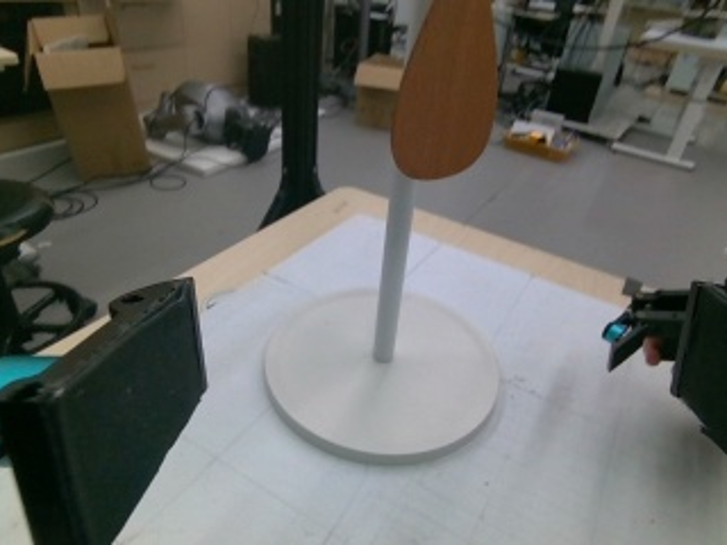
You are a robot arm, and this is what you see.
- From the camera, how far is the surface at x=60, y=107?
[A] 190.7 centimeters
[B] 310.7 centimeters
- A
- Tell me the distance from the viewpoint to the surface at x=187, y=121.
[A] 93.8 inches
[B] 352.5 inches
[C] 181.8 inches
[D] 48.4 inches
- A
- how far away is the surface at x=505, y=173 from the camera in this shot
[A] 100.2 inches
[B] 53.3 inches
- A
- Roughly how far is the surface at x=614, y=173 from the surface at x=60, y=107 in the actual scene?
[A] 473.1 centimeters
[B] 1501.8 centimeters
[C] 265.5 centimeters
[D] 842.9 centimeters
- C
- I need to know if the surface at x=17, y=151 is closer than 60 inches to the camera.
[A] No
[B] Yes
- A
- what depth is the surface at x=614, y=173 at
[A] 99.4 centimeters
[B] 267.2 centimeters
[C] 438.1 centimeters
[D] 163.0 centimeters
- B
